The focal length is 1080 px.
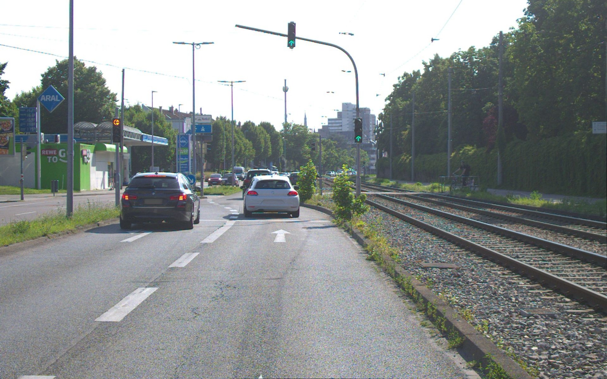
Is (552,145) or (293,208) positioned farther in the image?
(552,145)

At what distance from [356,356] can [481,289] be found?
523cm

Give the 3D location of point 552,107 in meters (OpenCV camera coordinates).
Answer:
(14.75, -4.55, 63.56)

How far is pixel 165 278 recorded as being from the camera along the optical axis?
1596 cm

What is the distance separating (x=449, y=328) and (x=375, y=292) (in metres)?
3.76

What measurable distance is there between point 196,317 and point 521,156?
5993 cm

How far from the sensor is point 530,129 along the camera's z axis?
2989 inches

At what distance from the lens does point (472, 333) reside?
32.6 feet

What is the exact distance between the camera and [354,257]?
19.9 metres

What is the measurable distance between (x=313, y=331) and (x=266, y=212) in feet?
77.6

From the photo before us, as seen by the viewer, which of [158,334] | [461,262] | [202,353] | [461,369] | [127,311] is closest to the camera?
[461,369]

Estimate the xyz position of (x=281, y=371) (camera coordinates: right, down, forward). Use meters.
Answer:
(-0.16, 1.47, 8.60)

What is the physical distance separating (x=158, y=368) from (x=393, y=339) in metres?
2.64

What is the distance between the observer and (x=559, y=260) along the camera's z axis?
1944cm

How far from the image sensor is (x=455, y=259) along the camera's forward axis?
1963 centimetres

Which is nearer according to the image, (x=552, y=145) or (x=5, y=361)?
(x=5, y=361)

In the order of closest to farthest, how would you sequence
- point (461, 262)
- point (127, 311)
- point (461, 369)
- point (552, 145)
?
point (461, 369) < point (127, 311) < point (461, 262) < point (552, 145)

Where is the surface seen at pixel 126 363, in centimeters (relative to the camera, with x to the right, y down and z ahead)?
(-145, 146, 896)

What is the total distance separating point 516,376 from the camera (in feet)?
25.9

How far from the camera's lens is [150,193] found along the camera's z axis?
2721cm

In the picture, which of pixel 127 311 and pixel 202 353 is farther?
pixel 127 311

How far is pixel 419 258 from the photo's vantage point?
1907 centimetres

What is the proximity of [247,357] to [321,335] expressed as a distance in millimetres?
1569
